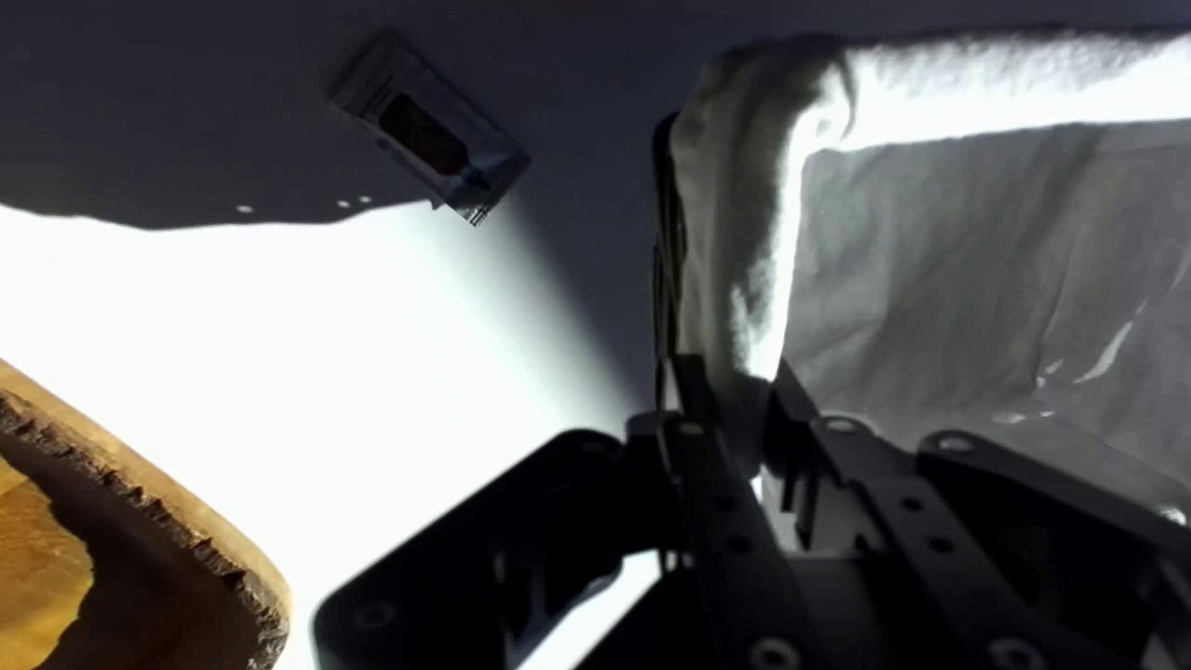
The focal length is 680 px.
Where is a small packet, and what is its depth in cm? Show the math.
Location: (435, 136)
Edge pixels: (354, 64), (501, 197)
Span in the image = √((501 − 354)² + (197 − 64)²) = 198 px
True span ≈ 7.6 cm
Distance = focal length × true span / span in the image = 680 × 7.6 / 198 = 26.1 cm
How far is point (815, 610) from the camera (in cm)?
8.6
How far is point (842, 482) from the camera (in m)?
0.107
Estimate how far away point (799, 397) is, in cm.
14.3
